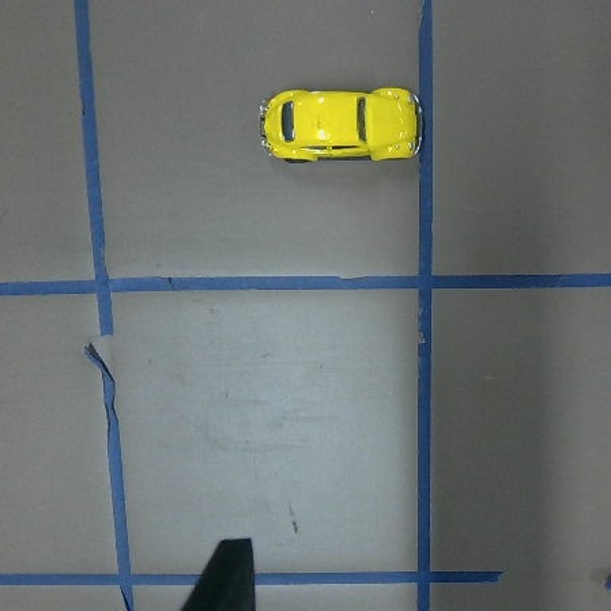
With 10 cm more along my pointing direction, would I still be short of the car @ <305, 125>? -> yes
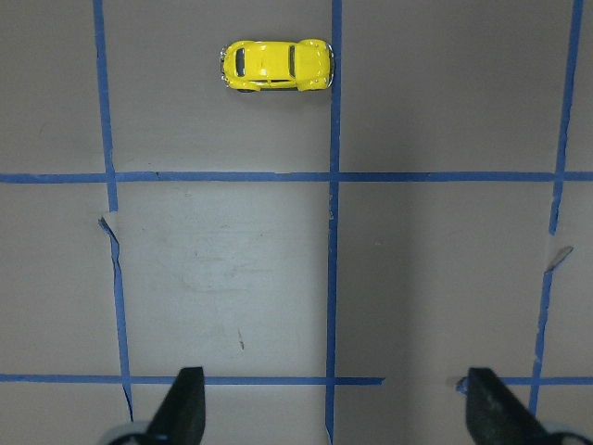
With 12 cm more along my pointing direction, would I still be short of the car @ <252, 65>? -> yes
